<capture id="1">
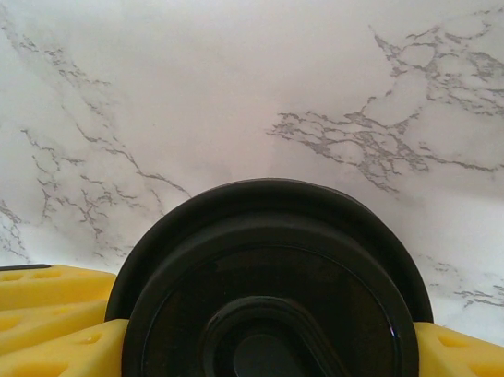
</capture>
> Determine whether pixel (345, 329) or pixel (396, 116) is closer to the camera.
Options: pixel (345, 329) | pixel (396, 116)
pixel (345, 329)
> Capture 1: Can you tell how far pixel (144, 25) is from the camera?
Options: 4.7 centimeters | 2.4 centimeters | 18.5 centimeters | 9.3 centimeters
18.5 centimeters
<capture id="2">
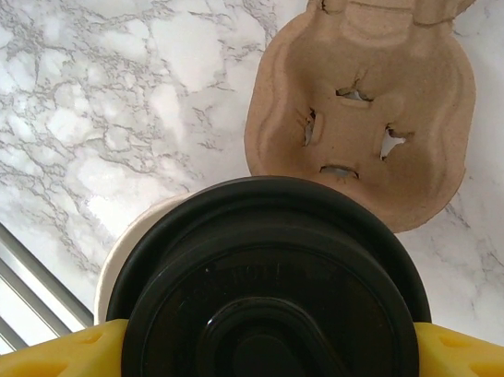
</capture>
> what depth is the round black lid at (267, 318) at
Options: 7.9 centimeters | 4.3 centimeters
7.9 centimeters
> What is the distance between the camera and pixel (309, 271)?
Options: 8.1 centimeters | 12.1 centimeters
8.1 centimeters
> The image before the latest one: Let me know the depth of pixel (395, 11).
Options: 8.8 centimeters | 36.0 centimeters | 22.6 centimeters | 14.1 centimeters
14.1 centimeters
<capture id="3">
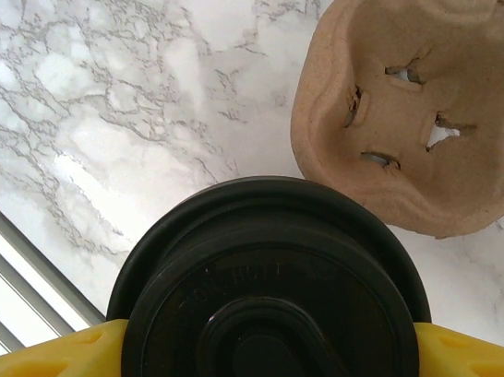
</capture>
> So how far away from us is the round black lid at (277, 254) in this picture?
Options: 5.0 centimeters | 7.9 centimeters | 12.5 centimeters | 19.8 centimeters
7.9 centimeters
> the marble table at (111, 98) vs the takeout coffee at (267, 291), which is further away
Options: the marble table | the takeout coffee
the marble table
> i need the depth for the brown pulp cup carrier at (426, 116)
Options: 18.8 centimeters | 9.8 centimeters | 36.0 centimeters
18.8 centimeters
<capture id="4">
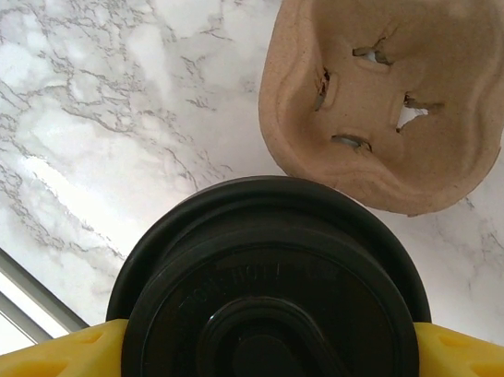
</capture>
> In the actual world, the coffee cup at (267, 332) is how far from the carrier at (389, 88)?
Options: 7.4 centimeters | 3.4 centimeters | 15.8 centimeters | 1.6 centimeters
15.8 centimeters
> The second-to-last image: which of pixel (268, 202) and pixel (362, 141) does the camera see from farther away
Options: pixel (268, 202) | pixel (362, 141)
pixel (362, 141)
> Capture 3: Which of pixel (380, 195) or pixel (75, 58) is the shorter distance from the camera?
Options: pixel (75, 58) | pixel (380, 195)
pixel (380, 195)
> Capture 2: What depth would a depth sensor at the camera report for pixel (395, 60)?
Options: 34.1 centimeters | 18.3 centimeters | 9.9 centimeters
18.3 centimeters
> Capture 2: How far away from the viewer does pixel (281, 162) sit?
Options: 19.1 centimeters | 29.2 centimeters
19.1 centimeters
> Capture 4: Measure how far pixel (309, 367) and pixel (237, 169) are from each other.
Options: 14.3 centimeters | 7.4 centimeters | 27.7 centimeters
14.3 centimeters
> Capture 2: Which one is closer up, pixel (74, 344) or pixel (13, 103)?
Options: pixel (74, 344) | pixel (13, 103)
pixel (74, 344)
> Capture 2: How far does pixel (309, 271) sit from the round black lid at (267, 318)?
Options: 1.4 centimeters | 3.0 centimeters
1.4 centimeters
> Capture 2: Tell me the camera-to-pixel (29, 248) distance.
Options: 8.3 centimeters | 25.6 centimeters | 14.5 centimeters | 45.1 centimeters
25.6 centimeters
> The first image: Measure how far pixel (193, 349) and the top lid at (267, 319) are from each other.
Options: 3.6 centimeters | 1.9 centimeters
1.9 centimeters
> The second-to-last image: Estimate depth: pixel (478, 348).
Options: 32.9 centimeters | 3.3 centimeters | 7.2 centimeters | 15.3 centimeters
7.2 centimeters
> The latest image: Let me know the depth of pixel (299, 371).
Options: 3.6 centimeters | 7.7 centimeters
7.7 centimeters
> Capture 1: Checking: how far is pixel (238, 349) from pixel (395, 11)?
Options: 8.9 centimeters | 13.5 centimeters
13.5 centimeters
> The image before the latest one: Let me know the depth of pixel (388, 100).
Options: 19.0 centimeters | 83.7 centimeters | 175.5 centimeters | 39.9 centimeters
19.0 centimeters
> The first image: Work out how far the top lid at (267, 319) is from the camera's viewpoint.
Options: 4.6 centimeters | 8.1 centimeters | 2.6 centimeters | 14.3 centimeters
8.1 centimeters
